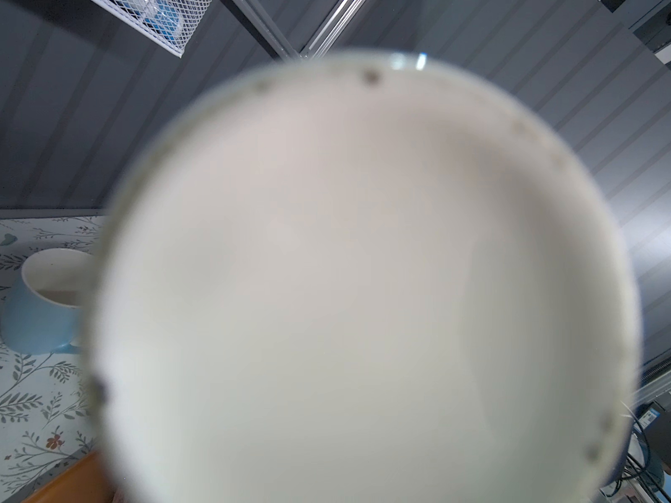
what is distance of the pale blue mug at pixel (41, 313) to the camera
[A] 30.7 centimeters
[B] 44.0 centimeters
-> A
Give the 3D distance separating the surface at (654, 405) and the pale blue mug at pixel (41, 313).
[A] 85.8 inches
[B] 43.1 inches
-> B
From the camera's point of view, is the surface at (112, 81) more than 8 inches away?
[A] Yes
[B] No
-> A
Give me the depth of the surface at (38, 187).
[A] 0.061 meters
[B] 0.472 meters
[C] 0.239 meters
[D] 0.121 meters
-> B
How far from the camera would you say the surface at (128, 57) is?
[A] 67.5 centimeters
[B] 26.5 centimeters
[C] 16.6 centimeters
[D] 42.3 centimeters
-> D
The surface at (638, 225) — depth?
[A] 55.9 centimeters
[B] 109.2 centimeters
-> A
